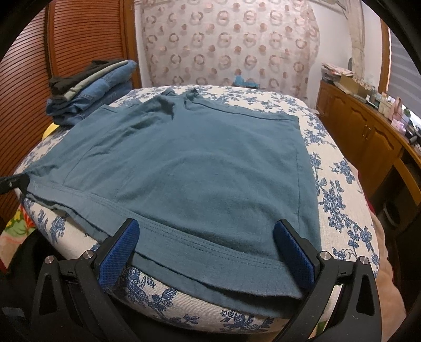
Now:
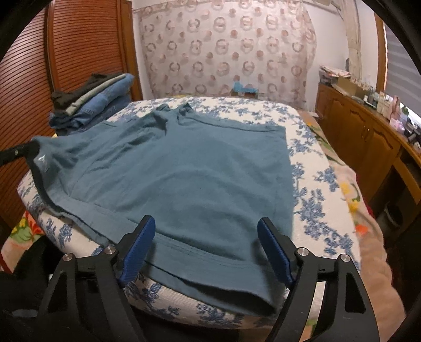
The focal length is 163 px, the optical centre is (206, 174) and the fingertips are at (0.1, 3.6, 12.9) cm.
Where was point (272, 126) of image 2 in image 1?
[285, 115]
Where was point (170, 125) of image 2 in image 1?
[177, 109]
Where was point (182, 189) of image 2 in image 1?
[194, 175]
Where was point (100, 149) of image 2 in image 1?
[99, 134]
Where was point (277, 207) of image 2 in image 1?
[301, 196]
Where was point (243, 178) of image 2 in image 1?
[262, 164]
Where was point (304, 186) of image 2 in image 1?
[323, 177]
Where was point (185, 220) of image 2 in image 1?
[201, 211]
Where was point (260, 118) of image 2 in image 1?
[270, 108]
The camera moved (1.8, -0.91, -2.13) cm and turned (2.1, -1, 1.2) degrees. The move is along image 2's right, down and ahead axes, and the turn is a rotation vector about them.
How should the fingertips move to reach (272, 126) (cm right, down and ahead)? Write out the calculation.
Match in image 1: (285, 115)
Lens distortion: too large to triangulate
Depth ~ 25.4 cm
Right of the camera ~ 11.3 cm
Down from the camera ~ -8.2 cm
From the fingertips = (right, down, depth) - fingertips = (11.3, -8.2, 25.4) - (0.1, 3.6, 12.9) = (11.2, -11.8, 12.5) cm
Between the fingers? no
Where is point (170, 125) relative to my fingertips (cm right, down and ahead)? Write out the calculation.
Match in image 1: (177, 109)
Lens distortion: small
With the camera's turn undone = (177, 109) rotated by (-2.1, 1, -1.2) degrees = (179, 117)
Disparity in x = 179 - 170 = 9 px, too small to triangulate
Depth ~ 26.7 cm
Right of the camera ~ -6.2 cm
Down from the camera ~ -8.4 cm
From the fingertips = (right, down, depth) - fingertips = (-6.2, -8.4, 26.7) - (0.1, 3.6, 12.9) = (-6.3, -12.0, 13.8) cm
Between the fingers? no
